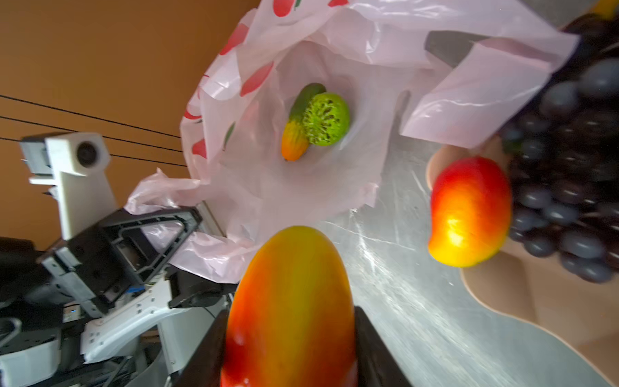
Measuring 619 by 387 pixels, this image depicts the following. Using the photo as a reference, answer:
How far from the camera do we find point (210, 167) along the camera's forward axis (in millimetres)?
221

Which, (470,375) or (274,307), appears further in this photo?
(470,375)

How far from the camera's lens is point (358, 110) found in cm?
33.9

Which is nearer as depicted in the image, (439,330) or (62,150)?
(62,150)

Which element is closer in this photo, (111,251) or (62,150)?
(62,150)

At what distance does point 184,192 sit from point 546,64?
0.893ft

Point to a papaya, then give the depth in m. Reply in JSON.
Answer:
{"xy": [295, 138], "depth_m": 0.373}

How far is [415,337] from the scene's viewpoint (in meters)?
0.281

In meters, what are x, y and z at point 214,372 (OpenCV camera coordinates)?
(-0.025, 0.044, 0.060)

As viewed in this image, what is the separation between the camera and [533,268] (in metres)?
0.204

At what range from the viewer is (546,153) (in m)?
0.176

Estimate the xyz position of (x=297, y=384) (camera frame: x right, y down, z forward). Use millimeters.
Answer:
(-3, 47, 61)

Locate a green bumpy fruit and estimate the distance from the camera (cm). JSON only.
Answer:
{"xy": [325, 119], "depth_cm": 31.0}

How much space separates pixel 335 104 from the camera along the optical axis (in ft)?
1.006

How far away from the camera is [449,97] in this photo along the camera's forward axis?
0.575ft

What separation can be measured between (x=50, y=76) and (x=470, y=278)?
0.676 m

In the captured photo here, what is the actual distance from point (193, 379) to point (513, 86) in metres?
0.206

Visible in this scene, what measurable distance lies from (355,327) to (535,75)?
0.545 feet

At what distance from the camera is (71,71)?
1.297 ft
